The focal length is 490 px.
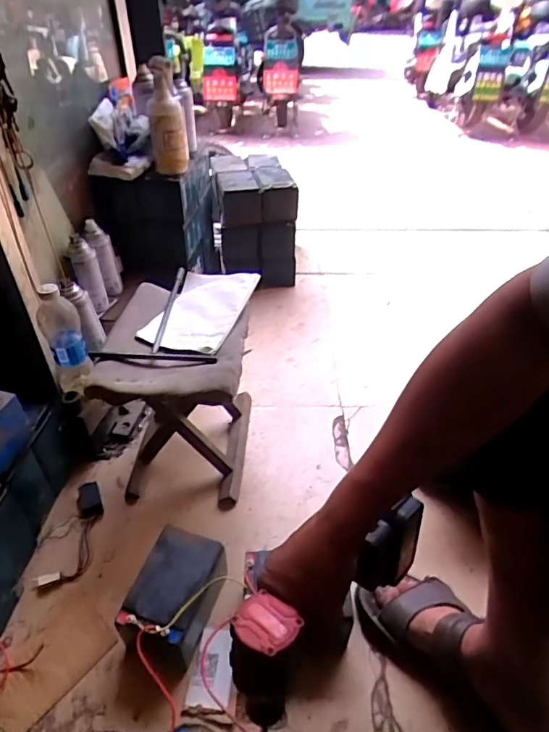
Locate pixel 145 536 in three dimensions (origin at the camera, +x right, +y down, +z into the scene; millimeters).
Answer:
(-227, 299, 855)

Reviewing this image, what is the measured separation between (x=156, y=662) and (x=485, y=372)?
1.963 ft

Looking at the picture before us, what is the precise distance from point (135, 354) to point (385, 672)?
23.49 inches

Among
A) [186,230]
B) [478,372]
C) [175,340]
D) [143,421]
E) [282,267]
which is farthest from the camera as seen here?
[282,267]

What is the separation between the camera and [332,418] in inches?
42.39

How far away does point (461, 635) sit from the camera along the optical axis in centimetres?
62.4

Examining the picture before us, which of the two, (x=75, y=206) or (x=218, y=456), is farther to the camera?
(x=75, y=206)

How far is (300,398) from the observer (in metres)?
1.12

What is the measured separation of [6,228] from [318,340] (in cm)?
77.8

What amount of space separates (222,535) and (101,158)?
836mm

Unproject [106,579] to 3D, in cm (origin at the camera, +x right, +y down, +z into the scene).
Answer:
(-27.3, 34.7, 79.3)

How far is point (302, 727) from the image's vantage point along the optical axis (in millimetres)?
638

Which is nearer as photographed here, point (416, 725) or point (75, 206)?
point (416, 725)

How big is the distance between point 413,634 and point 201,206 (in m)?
1.11

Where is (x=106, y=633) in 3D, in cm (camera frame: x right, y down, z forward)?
(-25.4, 40.5, 73.6)

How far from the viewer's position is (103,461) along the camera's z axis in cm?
97.2

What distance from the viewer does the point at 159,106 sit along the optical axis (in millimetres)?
1055

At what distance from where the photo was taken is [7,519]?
2.499ft

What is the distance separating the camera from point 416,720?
64.5 cm

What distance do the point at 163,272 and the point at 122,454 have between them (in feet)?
1.91

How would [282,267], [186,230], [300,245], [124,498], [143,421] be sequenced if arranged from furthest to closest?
[300,245], [282,267], [186,230], [143,421], [124,498]

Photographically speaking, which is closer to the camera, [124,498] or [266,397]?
[124,498]

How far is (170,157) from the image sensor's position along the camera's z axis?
1096 millimetres
